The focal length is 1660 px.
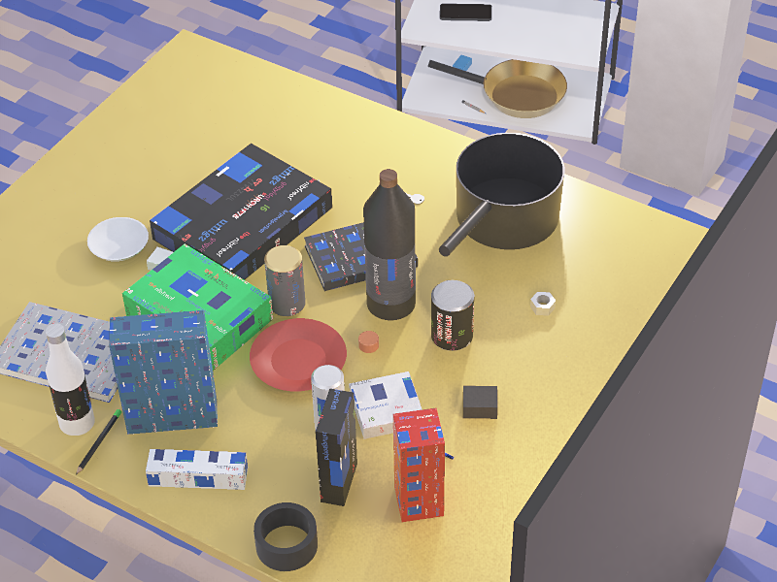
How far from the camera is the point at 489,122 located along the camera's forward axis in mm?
4707

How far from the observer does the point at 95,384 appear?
9.301 ft

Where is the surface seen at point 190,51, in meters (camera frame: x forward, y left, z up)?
(3.487, 0.416, 0.503)

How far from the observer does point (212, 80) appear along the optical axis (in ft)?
11.23

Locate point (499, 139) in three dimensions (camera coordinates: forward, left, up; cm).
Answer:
(312.6, -21.0, 28.7)

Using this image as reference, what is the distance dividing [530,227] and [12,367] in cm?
95.9

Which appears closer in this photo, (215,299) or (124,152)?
(215,299)

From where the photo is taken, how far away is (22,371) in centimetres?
285.7

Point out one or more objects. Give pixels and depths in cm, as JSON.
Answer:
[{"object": "block", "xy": [480, 402], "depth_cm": 278.0}]

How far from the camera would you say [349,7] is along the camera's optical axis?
5107mm

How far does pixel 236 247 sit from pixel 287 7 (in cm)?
224.7

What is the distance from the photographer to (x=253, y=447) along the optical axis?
2.76m

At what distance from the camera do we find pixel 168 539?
12.316 feet

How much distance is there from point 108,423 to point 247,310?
1.018 ft

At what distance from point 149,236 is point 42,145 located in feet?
5.56

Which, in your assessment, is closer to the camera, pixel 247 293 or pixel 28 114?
pixel 247 293

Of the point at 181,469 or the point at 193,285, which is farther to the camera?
the point at 193,285

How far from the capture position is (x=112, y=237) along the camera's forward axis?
310.3 cm
